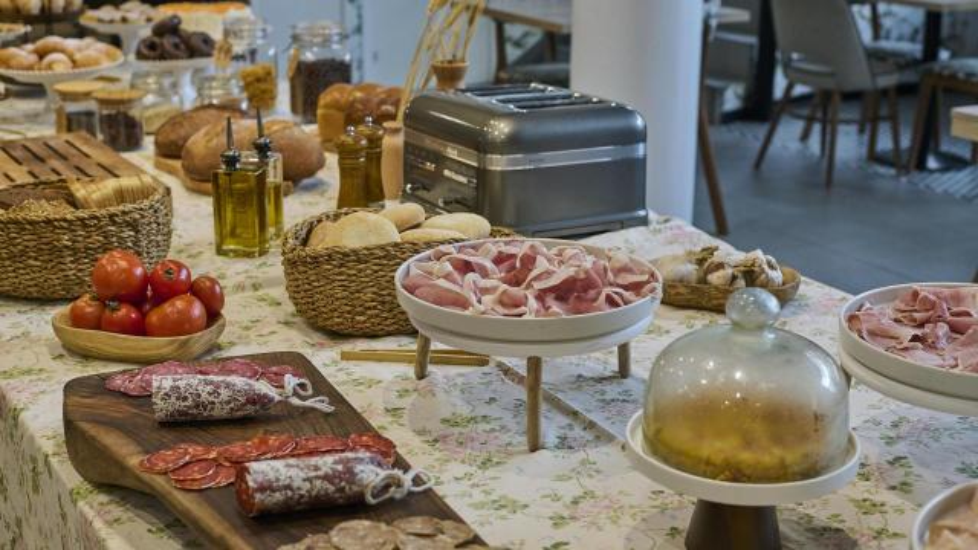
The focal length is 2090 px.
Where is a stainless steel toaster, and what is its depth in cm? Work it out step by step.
Pixel: (526, 158)
Opposite edges: (407, 139), (642, 176)
Span in pixels = √((642 - 407)² + (176 - 139)²) = 238 px
Physical span ≈ 37.5 cm
Distance from the camera = focal length · physical span / span in pixels = 2090 · 37.5 / 238 = 329.3 cm
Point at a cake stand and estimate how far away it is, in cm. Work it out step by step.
Pixel: (526, 333)
Opposite edges: (413, 324), (639, 333)
Span in pixels = √((639 - 413)² + (333 - 324)²) = 226 px
Physical span ≈ 26.3 cm
Distance from the camera = focal length · physical span / span in pixels = 2090 · 26.3 / 226 = 243.2 cm
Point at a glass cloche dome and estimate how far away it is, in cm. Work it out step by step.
Pixel: (748, 401)
Opposite edges: (647, 388), (847, 413)
Span in pixels = √((847 - 647)² + (413 - 388)²) = 202 px
Physical span ≈ 20.1 cm
Distance from the camera = focal length · physical span / span in pixels = 2090 · 20.1 / 202 = 208.0 cm
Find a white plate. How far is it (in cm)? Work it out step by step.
Pixel: (520, 324)
Opposite edges: (401, 306), (651, 318)
Span in pixels = √((651 - 401)² + (318 - 306)²) = 250 px
Physical span ≈ 29.1 cm
Distance from the camera = focal length · physical span / span in pixels = 2090 · 29.1 / 250 = 243.3 cm
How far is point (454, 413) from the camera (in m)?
2.600
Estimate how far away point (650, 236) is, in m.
3.422
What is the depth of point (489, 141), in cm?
320.1
